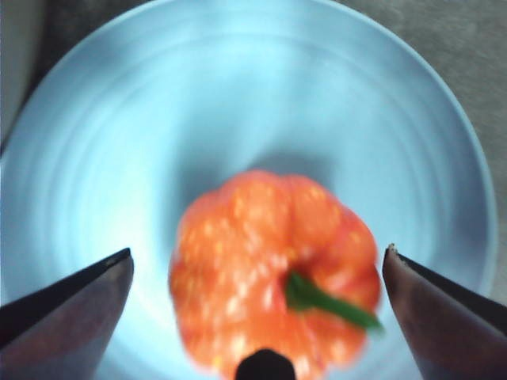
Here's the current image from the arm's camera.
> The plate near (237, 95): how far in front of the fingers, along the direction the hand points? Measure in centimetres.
Approx. 5.5cm.
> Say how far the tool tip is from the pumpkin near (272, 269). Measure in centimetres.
Approx. 2.1cm.
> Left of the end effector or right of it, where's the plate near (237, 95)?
Left.
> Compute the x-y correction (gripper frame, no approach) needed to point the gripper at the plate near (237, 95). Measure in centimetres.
1.0cm to the left and 5.3cm up.
